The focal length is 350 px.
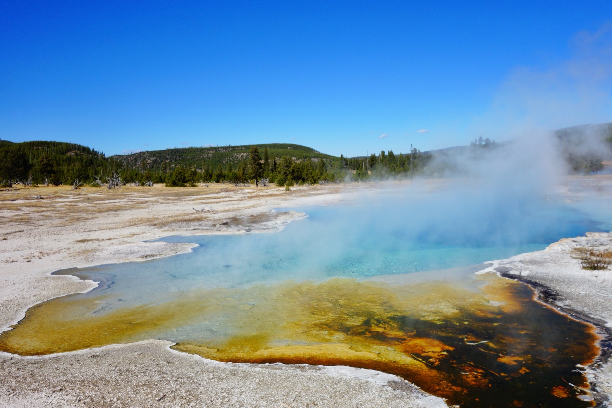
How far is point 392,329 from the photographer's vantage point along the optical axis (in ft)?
20.9

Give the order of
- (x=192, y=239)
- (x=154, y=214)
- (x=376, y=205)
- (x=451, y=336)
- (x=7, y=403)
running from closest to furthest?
(x=7, y=403) → (x=451, y=336) → (x=192, y=239) → (x=154, y=214) → (x=376, y=205)

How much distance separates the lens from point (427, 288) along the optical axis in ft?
28.4

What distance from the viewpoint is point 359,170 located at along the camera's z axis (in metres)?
78.0

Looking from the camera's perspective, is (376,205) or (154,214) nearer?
(154,214)

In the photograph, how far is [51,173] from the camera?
62222mm

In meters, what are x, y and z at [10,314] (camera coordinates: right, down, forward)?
(-5.98, 2.24, 7.21)

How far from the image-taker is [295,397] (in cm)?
424

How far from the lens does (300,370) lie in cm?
493

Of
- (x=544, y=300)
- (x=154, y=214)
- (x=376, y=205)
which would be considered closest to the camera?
(x=544, y=300)

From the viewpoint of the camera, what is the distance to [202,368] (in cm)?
499

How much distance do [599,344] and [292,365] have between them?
15.5 ft

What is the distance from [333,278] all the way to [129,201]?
98.8 feet

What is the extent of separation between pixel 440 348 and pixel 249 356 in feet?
9.83

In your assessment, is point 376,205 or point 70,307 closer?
point 70,307

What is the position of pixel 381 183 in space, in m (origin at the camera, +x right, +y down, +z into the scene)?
(12.97, -3.54, 60.41)

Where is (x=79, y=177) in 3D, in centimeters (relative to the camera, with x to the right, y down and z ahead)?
(-4069, -483, 6396)

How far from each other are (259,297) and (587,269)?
8198 mm

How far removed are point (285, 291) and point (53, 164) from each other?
7003cm

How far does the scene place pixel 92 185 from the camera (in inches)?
2368

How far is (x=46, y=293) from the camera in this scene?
8.57 m

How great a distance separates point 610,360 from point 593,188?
34339mm

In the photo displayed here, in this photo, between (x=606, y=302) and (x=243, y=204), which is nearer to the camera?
(x=606, y=302)
